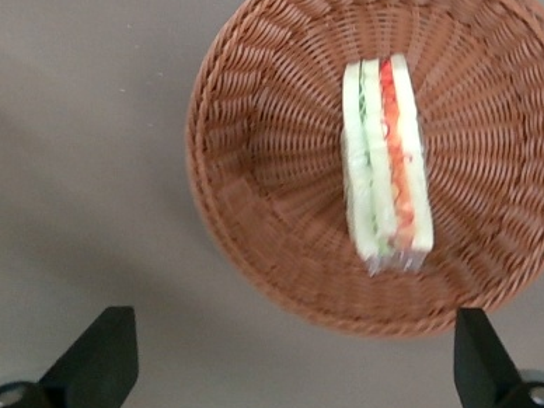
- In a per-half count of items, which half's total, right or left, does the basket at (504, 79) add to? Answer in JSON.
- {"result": "right"}
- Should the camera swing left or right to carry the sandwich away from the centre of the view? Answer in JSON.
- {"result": "left"}
